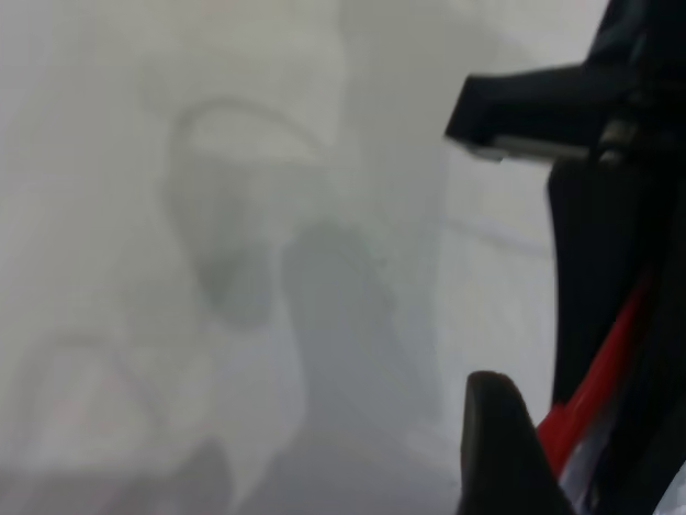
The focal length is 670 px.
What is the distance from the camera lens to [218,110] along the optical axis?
27.9cm

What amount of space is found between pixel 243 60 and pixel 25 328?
0.14m

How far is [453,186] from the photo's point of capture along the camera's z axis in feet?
1.04

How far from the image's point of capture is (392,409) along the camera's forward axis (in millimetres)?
265

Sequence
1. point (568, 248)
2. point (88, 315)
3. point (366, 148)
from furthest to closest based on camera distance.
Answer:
point (366, 148)
point (88, 315)
point (568, 248)

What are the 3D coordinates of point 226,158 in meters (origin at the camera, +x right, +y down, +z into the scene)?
(-0.047, -0.040, 0.273)

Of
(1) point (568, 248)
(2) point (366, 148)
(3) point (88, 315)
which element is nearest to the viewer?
(1) point (568, 248)

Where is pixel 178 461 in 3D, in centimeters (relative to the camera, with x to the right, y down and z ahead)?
(-5.5, 6.9, 22.8)

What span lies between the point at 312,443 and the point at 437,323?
0.08 meters

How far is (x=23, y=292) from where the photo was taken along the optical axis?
22.6cm

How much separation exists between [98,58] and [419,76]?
0.15 m

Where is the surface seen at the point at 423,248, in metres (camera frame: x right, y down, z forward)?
(0.036, -0.004, 0.298)

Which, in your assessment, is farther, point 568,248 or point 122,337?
point 122,337

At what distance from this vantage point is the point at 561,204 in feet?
0.49

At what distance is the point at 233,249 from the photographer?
0.852ft

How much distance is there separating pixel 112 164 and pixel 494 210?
17.3 cm

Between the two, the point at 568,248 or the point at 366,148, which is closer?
the point at 568,248

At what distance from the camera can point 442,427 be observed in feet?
0.89

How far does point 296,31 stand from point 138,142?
95mm

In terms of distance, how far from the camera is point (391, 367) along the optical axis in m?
0.27

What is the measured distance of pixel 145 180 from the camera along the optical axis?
0.26 metres

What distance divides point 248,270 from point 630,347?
0.16 metres

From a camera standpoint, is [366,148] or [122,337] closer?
[122,337]
